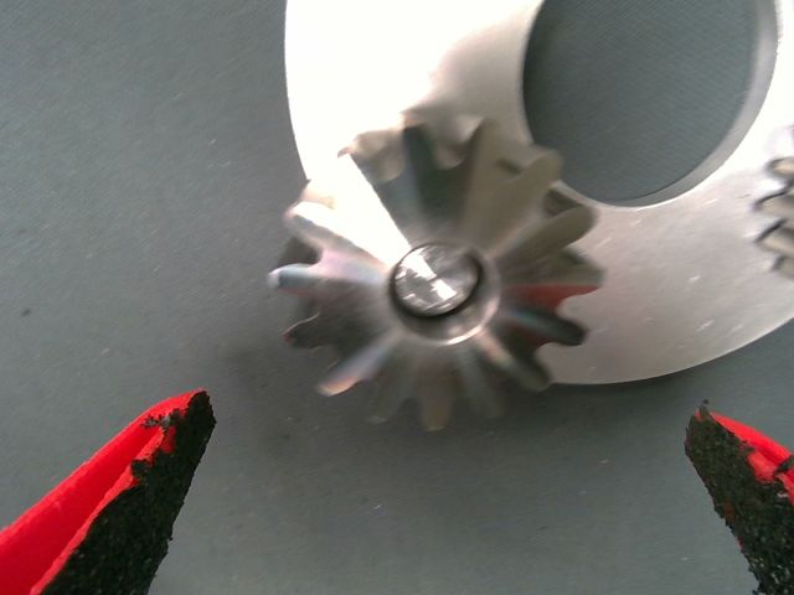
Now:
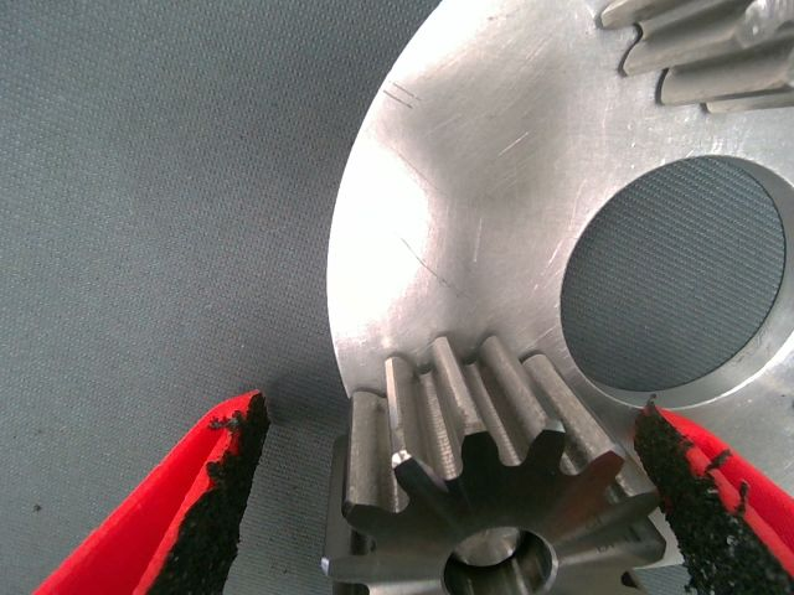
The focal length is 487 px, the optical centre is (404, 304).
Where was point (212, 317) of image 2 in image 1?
[180, 106]
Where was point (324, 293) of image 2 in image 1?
[286, 77]
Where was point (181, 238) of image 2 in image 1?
[145, 18]
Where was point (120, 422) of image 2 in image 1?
[98, 220]
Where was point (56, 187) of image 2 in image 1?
out of view
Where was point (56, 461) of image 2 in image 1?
[40, 262]
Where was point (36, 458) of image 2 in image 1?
[22, 258]
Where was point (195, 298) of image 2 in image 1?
[162, 84]
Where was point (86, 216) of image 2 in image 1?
out of view
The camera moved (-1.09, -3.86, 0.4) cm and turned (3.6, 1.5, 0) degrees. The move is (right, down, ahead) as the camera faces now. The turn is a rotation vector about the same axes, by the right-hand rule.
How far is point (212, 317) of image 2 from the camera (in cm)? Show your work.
Match in image 1: (180, 106)
Lens distortion: small
Corrected for the turn = (180, 106) rotated by (-3.6, -1.5, 0) degrees = (170, 139)
Disparity in y = 139 - 317 = -178 px
Pixels from centre = 139 - 304 = -165 px
Depth = (focal length · move down - pixels from centre · move ahead) / disparity = (487 · (-3.86) - (-165) · 0.4) / (-178) = (-1879.82 - (-66)) / (-178) = -1813.82 / (-178) = 10.2 cm
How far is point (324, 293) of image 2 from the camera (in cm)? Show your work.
Match in image 1: (286, 77)
Lens distortion: small
Corrected for the turn = (286, 77) rotated by (-3.6, -1.5, 0) degrees = (276, 112)
Disparity in y = 112 - 293 = -181 px
Pixels from centre = 112 - 304 = -192 px
Depth = (focal length · move down - pixels from centre · move ahead) / disparity = (487 · (-3.86) - (-192) · 0.4) / (-181) = (-1879.82 - (-76.8)) / (-181) = -1803.02 / (-181) = 10.0 cm
